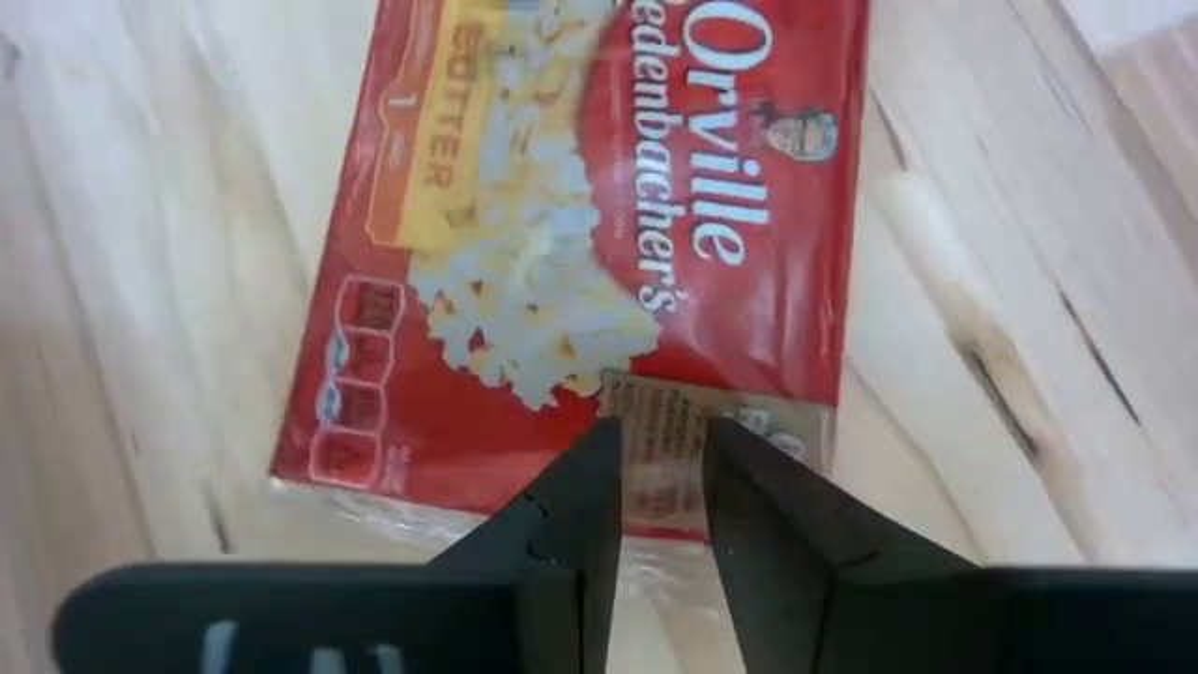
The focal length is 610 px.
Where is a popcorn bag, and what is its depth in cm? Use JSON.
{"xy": [584, 268], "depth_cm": 11.0}
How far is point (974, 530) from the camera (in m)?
0.117
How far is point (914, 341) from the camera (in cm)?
12.3
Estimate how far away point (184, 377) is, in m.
0.136
